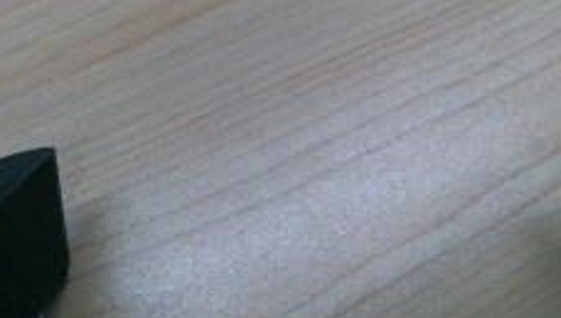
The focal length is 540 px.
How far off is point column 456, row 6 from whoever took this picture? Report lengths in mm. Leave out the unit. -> 144
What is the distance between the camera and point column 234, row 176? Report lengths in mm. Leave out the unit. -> 124
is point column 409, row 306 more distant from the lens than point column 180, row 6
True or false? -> false
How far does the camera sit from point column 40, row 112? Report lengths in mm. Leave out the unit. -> 130
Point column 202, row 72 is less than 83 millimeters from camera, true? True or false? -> false
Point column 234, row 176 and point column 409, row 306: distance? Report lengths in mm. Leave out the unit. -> 47
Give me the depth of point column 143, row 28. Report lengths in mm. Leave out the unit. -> 139
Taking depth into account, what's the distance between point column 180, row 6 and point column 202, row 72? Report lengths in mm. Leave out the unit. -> 22
